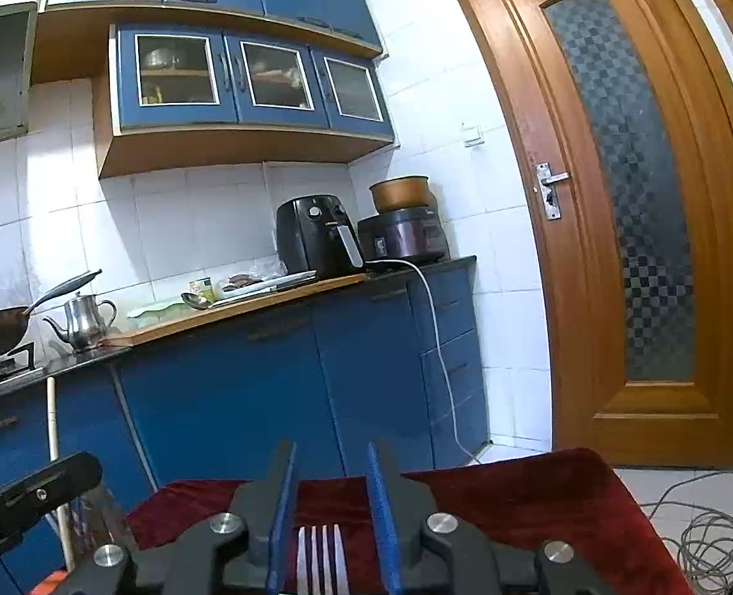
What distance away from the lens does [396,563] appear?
0.07 meters

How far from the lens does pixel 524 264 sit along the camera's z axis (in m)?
1.32

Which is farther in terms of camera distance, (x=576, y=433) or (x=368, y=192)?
(x=368, y=192)

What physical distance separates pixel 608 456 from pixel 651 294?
57.4 cm

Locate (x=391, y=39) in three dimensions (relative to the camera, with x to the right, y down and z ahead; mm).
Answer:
(137, -1143, 1442)

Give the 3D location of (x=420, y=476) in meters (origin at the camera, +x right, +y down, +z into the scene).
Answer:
(0.063, 0.195, 0.396)

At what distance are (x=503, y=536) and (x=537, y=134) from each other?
3.901 feet

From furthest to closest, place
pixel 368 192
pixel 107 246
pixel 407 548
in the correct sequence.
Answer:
pixel 368 192 > pixel 107 246 > pixel 407 548

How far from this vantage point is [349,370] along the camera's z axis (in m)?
0.99

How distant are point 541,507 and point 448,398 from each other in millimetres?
1044

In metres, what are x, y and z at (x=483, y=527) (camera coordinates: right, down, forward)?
(0.108, 0.196, 0.288)

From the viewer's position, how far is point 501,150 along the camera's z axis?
4.208 ft

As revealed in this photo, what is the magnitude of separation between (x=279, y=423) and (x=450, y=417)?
713 mm

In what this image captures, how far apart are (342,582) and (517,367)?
1417mm

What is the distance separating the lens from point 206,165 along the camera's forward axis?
1.27m

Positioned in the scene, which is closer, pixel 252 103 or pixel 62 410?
pixel 62 410

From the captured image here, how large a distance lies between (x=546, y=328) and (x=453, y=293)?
37.0cm

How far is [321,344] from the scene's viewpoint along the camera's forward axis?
0.93 m

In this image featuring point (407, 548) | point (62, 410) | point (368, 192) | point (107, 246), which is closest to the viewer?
point (407, 548)

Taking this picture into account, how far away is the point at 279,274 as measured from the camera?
1200 mm

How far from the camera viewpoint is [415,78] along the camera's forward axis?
1427 mm

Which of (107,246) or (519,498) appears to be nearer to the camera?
(519,498)

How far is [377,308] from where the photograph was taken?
1.08 metres
